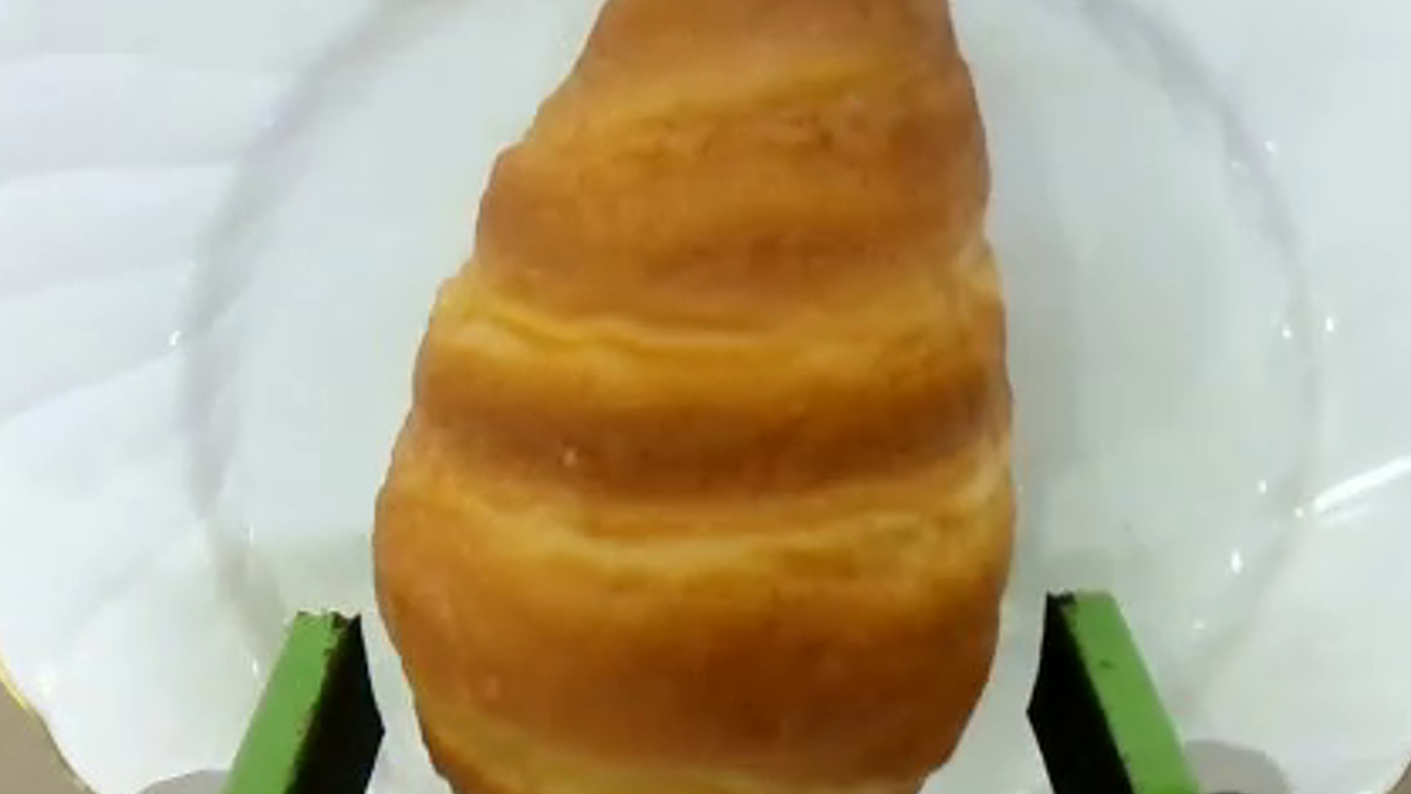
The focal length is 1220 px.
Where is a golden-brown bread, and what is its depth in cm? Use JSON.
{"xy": [693, 515], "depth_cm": 10.8}
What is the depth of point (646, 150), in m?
0.110
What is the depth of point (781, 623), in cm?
10.8
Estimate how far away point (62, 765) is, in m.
0.183
